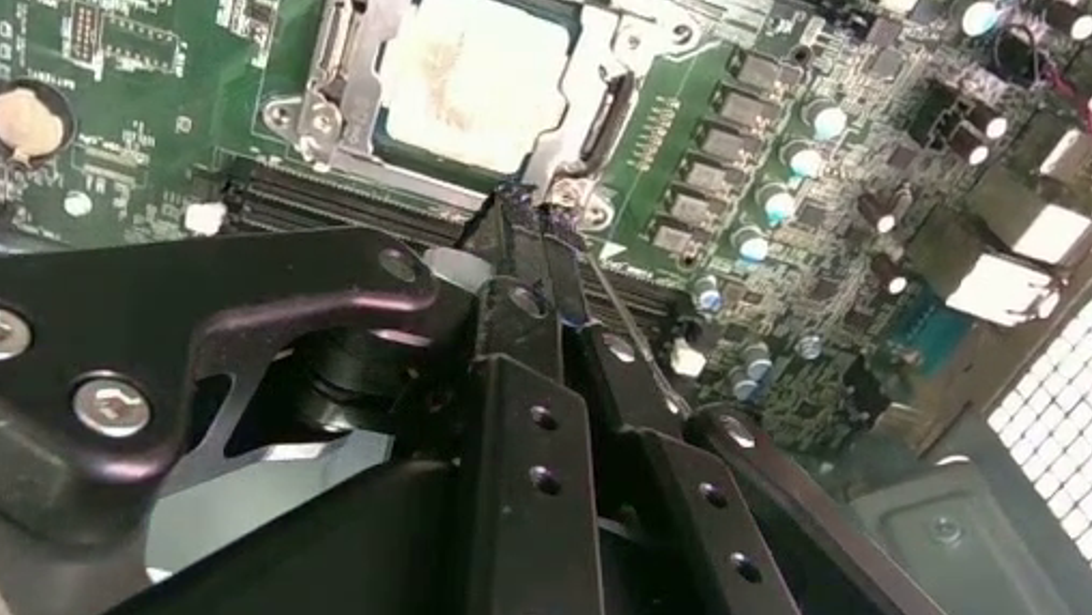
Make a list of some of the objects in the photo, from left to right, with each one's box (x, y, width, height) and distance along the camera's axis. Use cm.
1. cylindrical capacitor: [690, 275, 34, 39]; 25.1 cm
2. cylindrical capacitor: [733, 226, 37, 36]; 24.2 cm
3. cylindrical capacitor: [742, 342, 32, 41]; 26.7 cm
4. cylindrical capacitor: [757, 183, 38, 45]; 23.4 cm
5. cylindrical capacitor: [780, 140, 45, 38]; 22.7 cm
6. cylindrical capacitor: [804, 99, 45, 43]; 22.1 cm
7. cylindrical capacitor: [858, 191, 38, 43]; 23.4 cm
8. cylindrical capacitor: [871, 254, 38, 43]; 24.5 cm
9. cylindrical capacitor: [948, 123, 43, 43]; 22.4 cm

